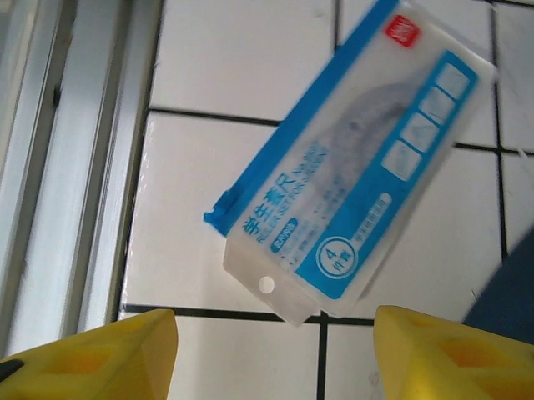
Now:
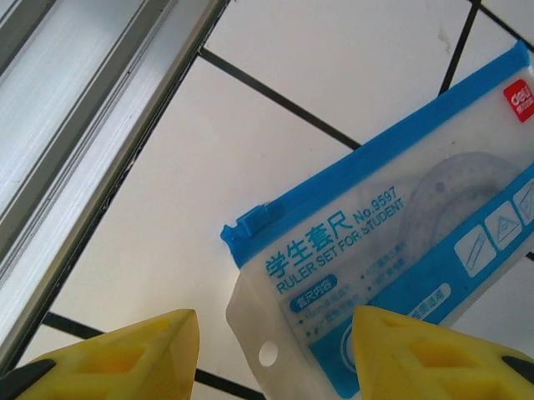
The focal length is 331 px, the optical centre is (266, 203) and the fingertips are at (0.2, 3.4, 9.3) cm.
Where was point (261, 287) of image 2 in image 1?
[246, 244]
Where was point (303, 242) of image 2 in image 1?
[264, 204]
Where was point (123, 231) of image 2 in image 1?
[145, 241]
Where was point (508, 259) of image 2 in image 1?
[433, 156]
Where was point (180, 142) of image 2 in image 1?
[159, 172]
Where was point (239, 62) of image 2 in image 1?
[179, 103]
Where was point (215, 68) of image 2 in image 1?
[164, 113]
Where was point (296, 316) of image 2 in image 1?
[278, 254]
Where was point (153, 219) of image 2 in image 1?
[161, 226]
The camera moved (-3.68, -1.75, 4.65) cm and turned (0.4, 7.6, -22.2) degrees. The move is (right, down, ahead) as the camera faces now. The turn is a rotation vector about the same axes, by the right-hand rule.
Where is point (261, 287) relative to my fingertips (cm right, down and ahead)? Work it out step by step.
Same point in image 1: (246, 244)
Lens distortion: small
Corrected for the turn = (246, 244) rotated by (-0.4, -7.6, 22.2) degrees = (187, 228)
Disparity in x = 187 − 261 = -74 px
Pixels from centre = 187 − 266 = -79 px
Depth = (focal length × move right − pixels from centre × move ahead) / disparity = (331 × (-3.68) − (-79) × 4.65) / (-74) = (-1218.08 − (-367.35)) / (-74) = -850.73 / (-74) = 11.5 cm
Right of the camera = (x − centre x) × depth / focal length = (261 − 266) × 11.5 / 331 = -0.2 cm
Down from the camera = (y − centre y) × depth / focal length = (287 − 203) × 11.5 / 331 = 2.9 cm
Offset = (right, down, depth) − fingertips = (-0.2, 2.9, 11.5) − (0.2, 3.4, 9.3) = (-0.4, -0.5, 2.2) cm
Would the fingertips close on that exact spot? no
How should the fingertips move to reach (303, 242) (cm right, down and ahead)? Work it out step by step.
Same point in image 1: (264, 204)
Lens distortion: small
Corrected for the turn = (264, 204) rotated by (-0.4, -7.6, 22.2) degrees = (220, 197)
Disparity in x = 220 − 303 = -83 px
Pixels from centre = 220 − 266 = -46 px
Depth = (focal length × move right − pixels from centre × move ahead) / disparity = (331 × (-3.68) − (-46) × 4.65) / (-83) = (-1218.08 − (-213.9)) / (-83) = -1004.18 / (-83) = 12.1 cm
Right of the camera = (x − centre x) × depth / focal length = (303 − 266) × 12.1 / 331 = 1.4 cm
Down from the camera = (y − centre y) × depth / focal length = (242 − 203) × 12.1 / 331 = 1.4 cm
Offset = (right, down, depth) − fingertips = (1.4, 1.4, 12.1) − (0.2, 3.4, 9.3) = (1.2, -2.0, 2.8) cm
Would the fingertips close on that exact spot? no
